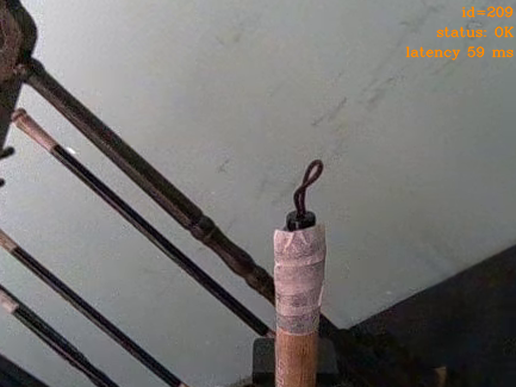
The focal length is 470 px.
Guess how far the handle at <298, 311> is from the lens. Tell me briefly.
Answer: Approximately 12.7 cm.
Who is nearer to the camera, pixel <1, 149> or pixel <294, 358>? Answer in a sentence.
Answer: Pixel <294, 358> is closer.
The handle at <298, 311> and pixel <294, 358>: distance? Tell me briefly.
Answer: Somewhere around 1.7 cm.
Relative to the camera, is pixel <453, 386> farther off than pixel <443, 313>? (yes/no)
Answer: No
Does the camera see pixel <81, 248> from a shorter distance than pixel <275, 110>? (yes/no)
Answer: No
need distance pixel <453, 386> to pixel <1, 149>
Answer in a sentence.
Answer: I'd say 33.1 cm.
